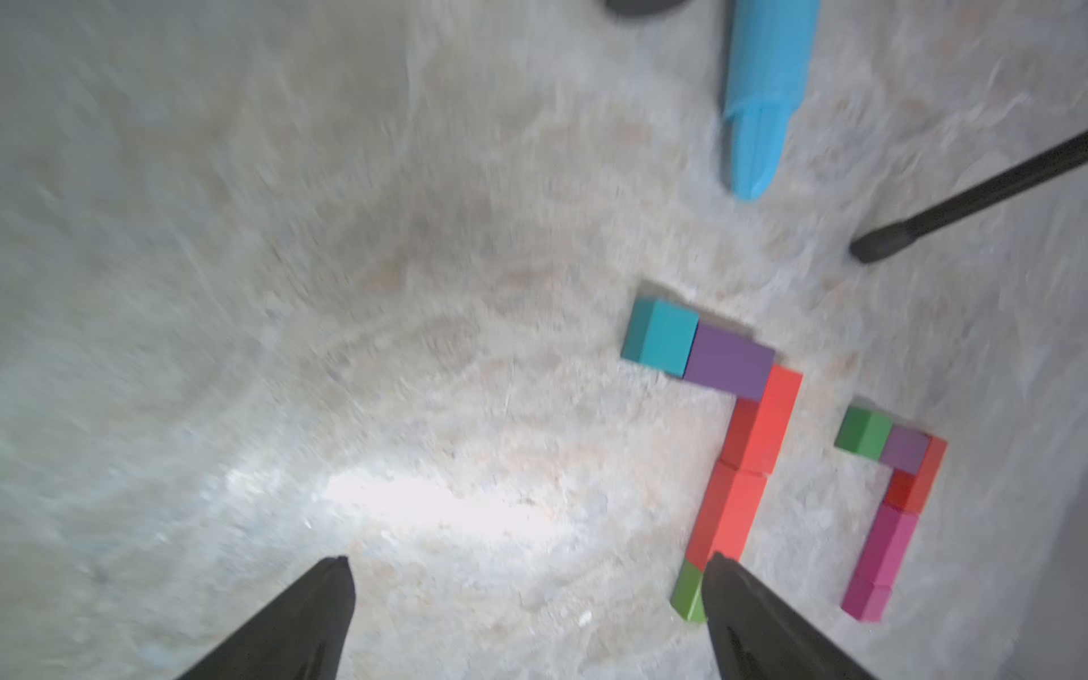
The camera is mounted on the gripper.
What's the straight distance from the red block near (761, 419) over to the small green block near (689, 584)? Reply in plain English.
Estimated: 10.0 cm.
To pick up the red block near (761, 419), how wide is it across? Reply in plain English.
3.2 cm or so.
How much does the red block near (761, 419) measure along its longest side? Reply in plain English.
About 5.8 cm, I think.
